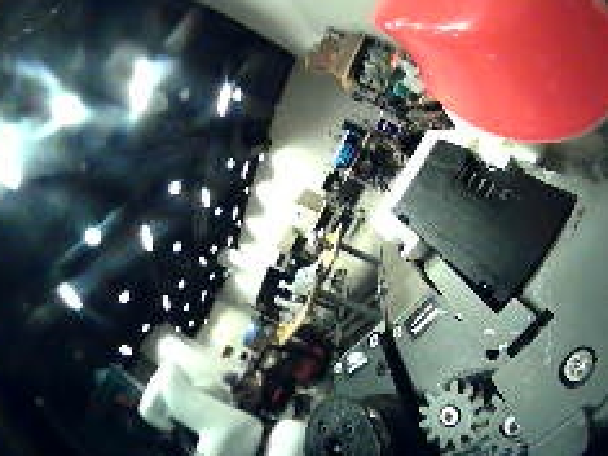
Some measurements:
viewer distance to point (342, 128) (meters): 4.49
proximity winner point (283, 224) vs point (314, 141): point (314, 141)
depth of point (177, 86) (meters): 2.62
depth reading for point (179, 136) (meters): 3.38
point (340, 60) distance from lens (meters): 1.41
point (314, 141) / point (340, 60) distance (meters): 4.24
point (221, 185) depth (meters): 5.49
